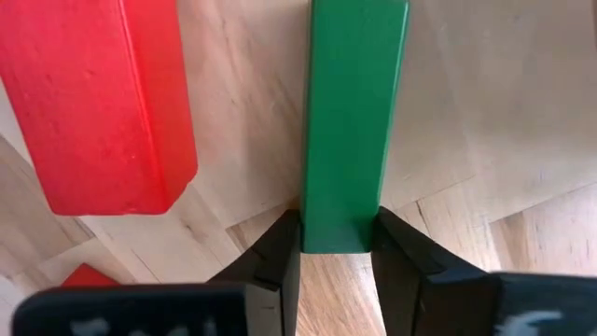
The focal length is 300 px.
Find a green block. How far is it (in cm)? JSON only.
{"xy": [353, 121], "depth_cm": 8.1}
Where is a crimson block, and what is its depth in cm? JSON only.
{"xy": [103, 103], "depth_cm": 6.1}
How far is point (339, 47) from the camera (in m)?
0.074
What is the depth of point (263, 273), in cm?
6.2
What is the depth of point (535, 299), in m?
0.036
